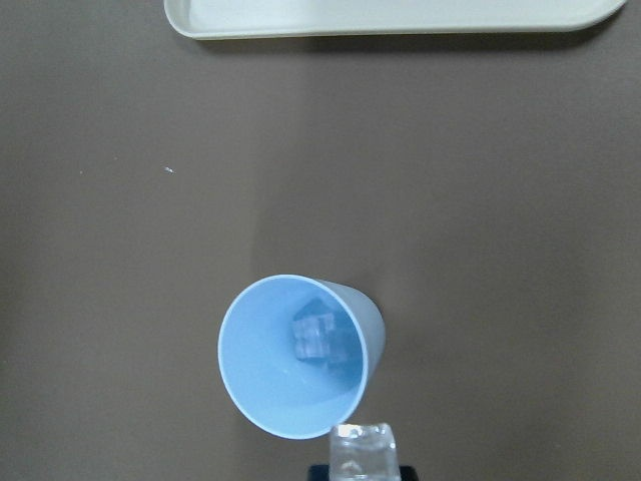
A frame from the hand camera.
Q: How much distance separates the camera from the point at (594,333)?
A: It's 0.236 meters away.
Q: Need the farther of the point at (126,259) and the point at (567,288) from the camera.
A: That would be the point at (126,259).
Q: Where along the depth axis is the point at (187,456), counting from the camera?
A: Depth: 0.320 meters.
Q: Range to the point at (68,433)?
A: 0.361 meters.
Q: If you measured from the camera, would the point at (616,391) or the point at (294,67) be closer?
A: It looks like the point at (616,391) is nearer.
